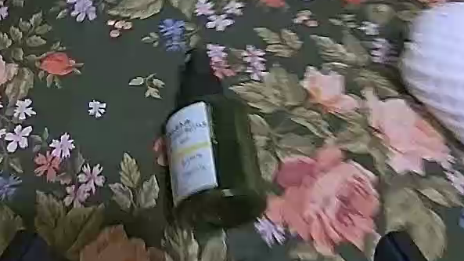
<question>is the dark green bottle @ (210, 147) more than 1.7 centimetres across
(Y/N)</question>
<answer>Y</answer>
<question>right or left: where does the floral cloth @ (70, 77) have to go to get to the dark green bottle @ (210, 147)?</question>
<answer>right</answer>
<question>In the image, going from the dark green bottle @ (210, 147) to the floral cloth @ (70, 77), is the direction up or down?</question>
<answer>up</answer>
